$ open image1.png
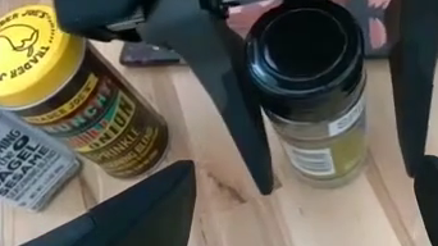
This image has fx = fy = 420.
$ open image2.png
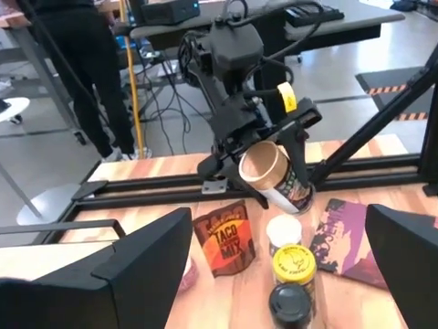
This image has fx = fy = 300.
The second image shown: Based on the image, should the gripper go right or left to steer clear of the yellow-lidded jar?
left
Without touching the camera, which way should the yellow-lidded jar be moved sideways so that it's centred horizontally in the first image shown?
right
